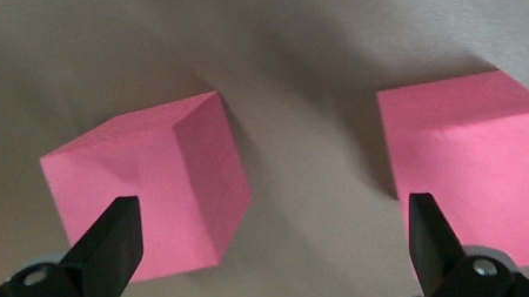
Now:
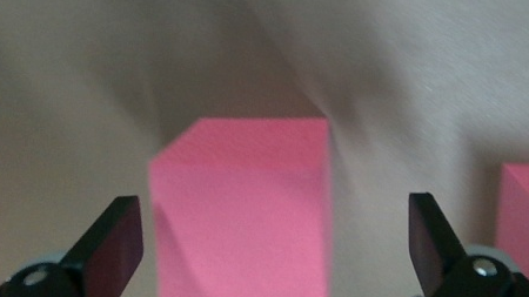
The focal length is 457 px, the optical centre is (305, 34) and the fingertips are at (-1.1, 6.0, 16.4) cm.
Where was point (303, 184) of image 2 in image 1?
[164, 142]
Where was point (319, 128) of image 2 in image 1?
[203, 99]
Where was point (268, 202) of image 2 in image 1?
[140, 165]
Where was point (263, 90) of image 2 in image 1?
[161, 81]
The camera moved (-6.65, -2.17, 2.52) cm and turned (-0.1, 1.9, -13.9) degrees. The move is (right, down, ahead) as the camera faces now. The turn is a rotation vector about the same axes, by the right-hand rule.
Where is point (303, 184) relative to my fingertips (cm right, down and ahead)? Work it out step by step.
In image 1: (164, 142)
Lens distortion: small
Corrected for the turn = (164, 142) rotated by (0.1, -1.9, 13.9) degrees = (125, 103)
Parallax in x = 125 − 303 = -178 px
Pixels from centre = 125 − 305 = -180 px
Depth = (focal length × move right − pixels from centre × move ahead) / parallax = (457 × (-6.65) − (-180) × 2.52) / (-178) = (-3039.05 − (-453.6)) / (-178) = -2585.45 / (-178) = 14.5 cm
Right of the camera = (x − centre x) × depth / focal length = (303 − 305) × 14.5 / 457 = -0.1 cm
Down from the camera = (y − centre y) × depth / focal length = (184 − 34) × 14.5 / 457 = 4.8 cm
Offset = (right, down, depth) − fingertips = (-0.1, 4.8, 14.5) − (-1.1, 6.0, 16.4) = (1.0, -1.2, -1.9) cm
Between the fingers? maybe
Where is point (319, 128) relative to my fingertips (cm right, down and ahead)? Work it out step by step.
In image 1: (203, 99)
Lens distortion: small
Corrected for the turn = (203, 99) rotated by (0.1, -1.9, 13.9) degrees = (174, 70)
Parallax in x = 174 − 319 = -145 px
Pixels from centre = 174 − 305 = -131 px
Depth = (focal length × move right − pixels from centre × move ahead) / parallax = (457 × (-6.65) − (-131) × 2.52) / (-145) = (-3039.05 − (-330.12)) / (-145) = -2708.93 / (-145) = 18.7 cm
Right of the camera = (x − centre x) × depth / focal length = (319 − 305) × 18.7 / 457 = 0.6 cm
Down from the camera = (y − centre y) × depth / focal length = (128 − 34) × 18.7 / 457 = 3.8 cm
Offset = (right, down, depth) − fingertips = (0.6, 3.8, 18.7) − (-1.1, 6.0, 16.4) = (1.7, -2.2, 2.3) cm
Between the fingers? no
